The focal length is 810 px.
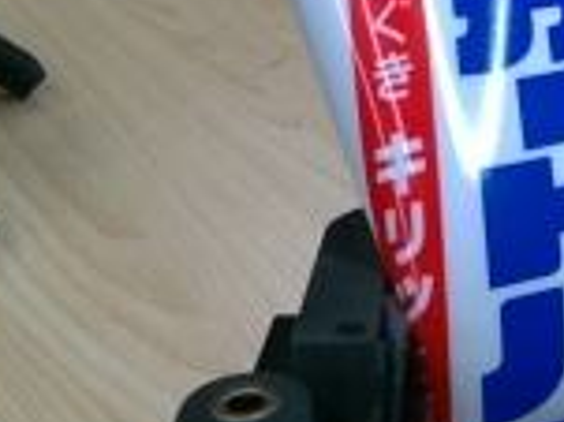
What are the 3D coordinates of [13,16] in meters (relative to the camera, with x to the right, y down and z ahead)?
(-0.141, -0.105, 0.473)

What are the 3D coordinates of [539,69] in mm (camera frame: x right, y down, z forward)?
(25, -14, 75)

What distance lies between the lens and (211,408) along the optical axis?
0.070m

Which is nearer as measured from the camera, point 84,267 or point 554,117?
point 554,117

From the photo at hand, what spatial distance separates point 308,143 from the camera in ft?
1.311

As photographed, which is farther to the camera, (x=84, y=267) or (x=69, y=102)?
(x=69, y=102)

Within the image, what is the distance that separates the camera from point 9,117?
420 mm

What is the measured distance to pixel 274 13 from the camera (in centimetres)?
46.9

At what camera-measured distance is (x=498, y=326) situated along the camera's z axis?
8.0 cm

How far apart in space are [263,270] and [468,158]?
10.91 inches

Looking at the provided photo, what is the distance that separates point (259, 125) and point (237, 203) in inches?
2.05

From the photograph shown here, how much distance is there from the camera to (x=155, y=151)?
401mm

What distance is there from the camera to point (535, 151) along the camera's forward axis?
0.077m

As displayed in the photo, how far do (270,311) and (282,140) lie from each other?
3.94 inches

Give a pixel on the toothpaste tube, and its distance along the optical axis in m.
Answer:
(498, 192), 0.078 m

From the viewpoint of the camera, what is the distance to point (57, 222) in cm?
37.5

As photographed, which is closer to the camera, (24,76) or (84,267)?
(84,267)

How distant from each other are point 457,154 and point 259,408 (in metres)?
0.030
